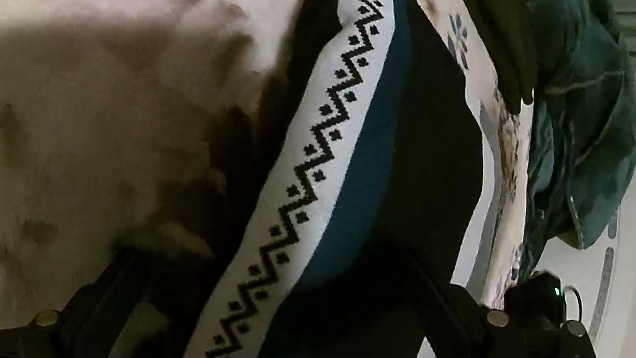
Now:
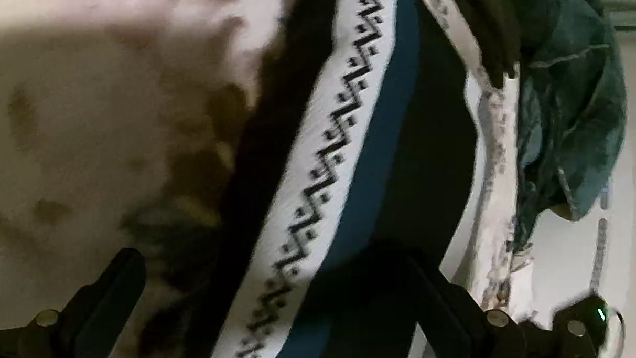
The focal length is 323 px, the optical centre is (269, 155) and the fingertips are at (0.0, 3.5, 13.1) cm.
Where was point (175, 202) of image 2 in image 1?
[163, 229]
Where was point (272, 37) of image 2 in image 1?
[280, 57]
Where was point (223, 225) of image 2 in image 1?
[213, 254]
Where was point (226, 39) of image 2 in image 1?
[231, 58]
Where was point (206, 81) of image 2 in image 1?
[207, 103]
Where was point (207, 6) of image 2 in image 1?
[213, 21]
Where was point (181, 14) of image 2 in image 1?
[184, 29]
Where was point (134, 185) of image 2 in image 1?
[122, 209]
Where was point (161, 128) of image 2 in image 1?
[154, 152]
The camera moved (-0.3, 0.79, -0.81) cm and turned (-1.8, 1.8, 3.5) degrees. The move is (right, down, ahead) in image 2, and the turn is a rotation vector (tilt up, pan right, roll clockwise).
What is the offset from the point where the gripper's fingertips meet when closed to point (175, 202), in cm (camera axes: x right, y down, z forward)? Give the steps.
Match in image 1: (163, 229)
Lens distortion: too large to triangulate
Depth by eye ≈ 12.1 cm
Right of the camera ≈ -3.7 cm
Down from the camera ≈ 1.9 cm
Offset = (right, down, depth) − fingertips = (-3.7, 1.9, 12.1) − (0.0, 3.5, 13.1) = (-3.7, -1.6, -1.0) cm
Between the fingers? maybe
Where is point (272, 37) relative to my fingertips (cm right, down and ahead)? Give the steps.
Match in image 1: (280, 57)
Lens distortion: small
Corrected for the turn = (280, 57) rotated by (1.8, -1.8, -3.5) degrees = (264, 46)
Parallax in y = 46 − 37 = 9 px, too small to triangulate
Depth by eye ≈ 15.0 cm
Right of the camera ≈ 0.1 cm
Down from the camera ≈ -5.7 cm
Offset = (right, down, depth) − fingertips = (0.1, -5.7, 15.0) − (0.0, 3.5, 13.1) = (0.1, -9.2, 1.9) cm
Between the fingers? no
